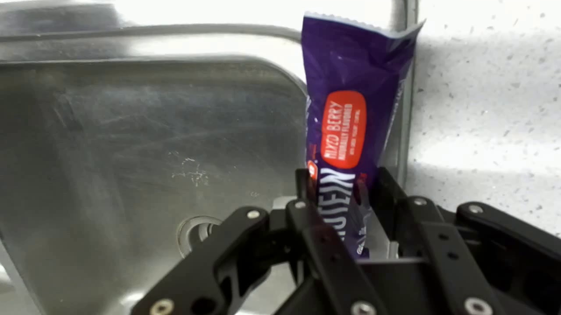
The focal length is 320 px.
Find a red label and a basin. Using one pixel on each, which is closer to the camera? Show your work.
Red label: pixel (343, 126), depth: about 13.8 cm
Basin: pixel (152, 110), depth: about 36.7 cm
Compare the depths: 13.8 < 36.7
Closer to the camera: red label
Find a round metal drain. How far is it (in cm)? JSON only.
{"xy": [195, 228], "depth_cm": 45.4}
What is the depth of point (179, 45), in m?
0.19
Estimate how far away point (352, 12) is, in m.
0.16
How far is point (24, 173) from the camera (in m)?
0.36
